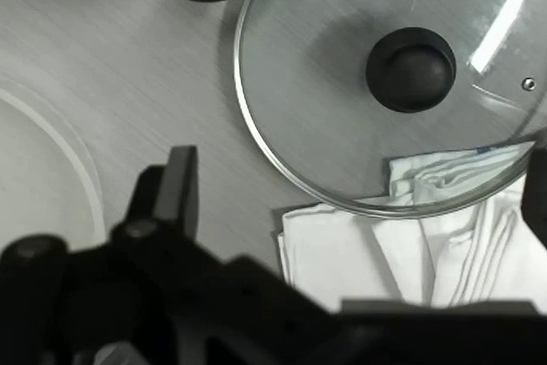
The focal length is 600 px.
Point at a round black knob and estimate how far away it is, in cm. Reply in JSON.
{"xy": [411, 66], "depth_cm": 38.9}
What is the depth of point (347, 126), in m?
0.47
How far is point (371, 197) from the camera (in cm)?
48.9
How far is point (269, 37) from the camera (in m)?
0.46
